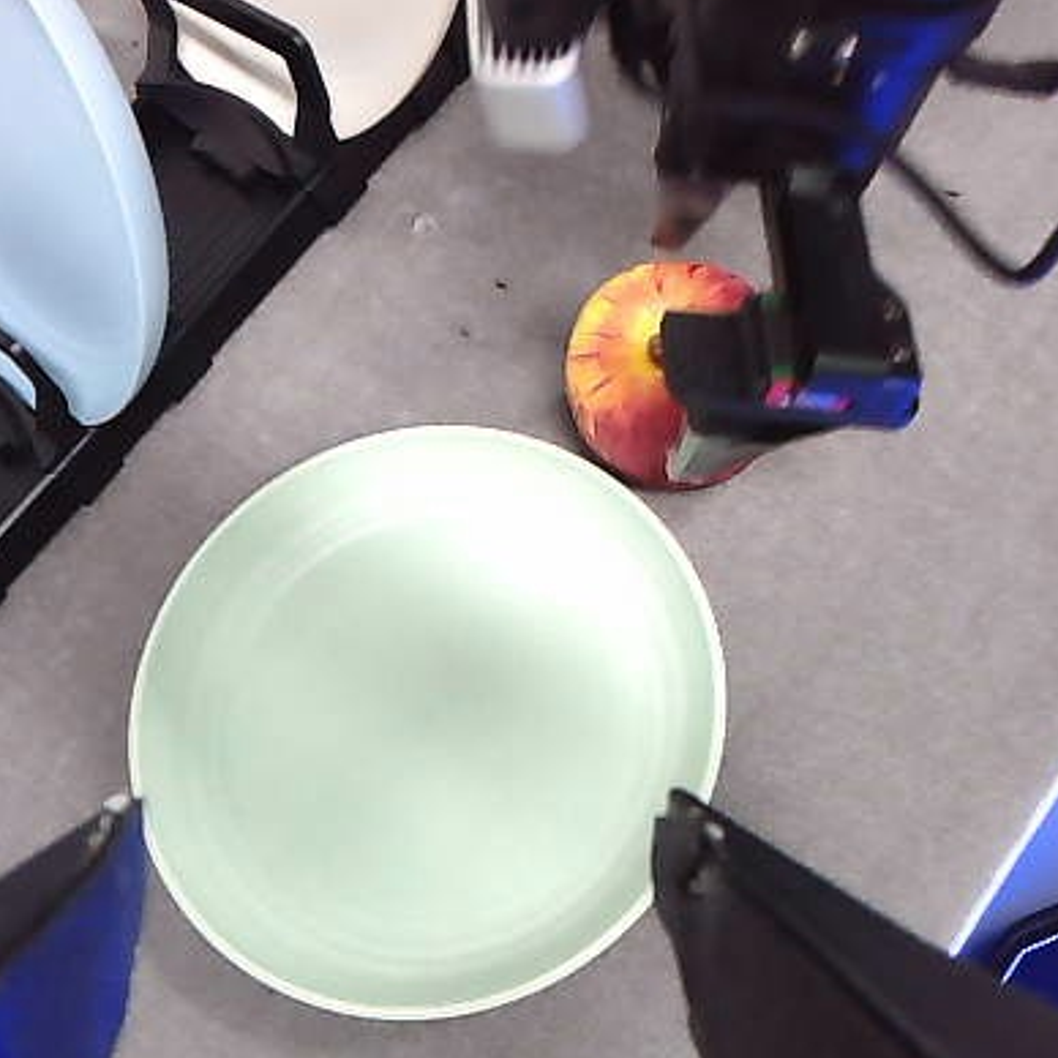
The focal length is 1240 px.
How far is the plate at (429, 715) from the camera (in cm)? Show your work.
Real size ≈ 20.2 cm
Edges: (281, 990), (567, 454)
Size in the image = √((567 - 281)² + (990 - 454)²) = 608 px
Depth = focal length · real size / size in the image = 1240 · 20.2 / 608 = 41.2 cm
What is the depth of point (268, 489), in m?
0.46
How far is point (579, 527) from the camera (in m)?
0.43
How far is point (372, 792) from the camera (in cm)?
42.3
